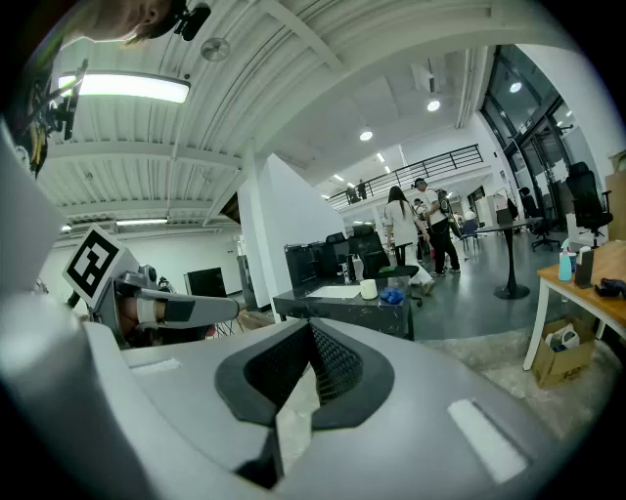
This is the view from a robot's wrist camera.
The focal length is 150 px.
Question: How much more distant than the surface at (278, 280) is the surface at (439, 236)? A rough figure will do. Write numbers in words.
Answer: thirty-three centimetres

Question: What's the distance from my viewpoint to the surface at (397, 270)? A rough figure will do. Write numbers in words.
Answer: one hundred sixty-one centimetres

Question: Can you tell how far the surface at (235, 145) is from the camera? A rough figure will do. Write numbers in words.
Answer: one hundred seventy-two centimetres

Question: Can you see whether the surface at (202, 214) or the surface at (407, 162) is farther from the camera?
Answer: the surface at (407, 162)

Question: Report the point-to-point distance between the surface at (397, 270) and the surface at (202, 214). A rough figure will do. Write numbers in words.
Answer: four hundred sixty-four centimetres

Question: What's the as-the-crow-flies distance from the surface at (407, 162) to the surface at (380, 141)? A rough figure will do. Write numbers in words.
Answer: one hundred forty-eight centimetres

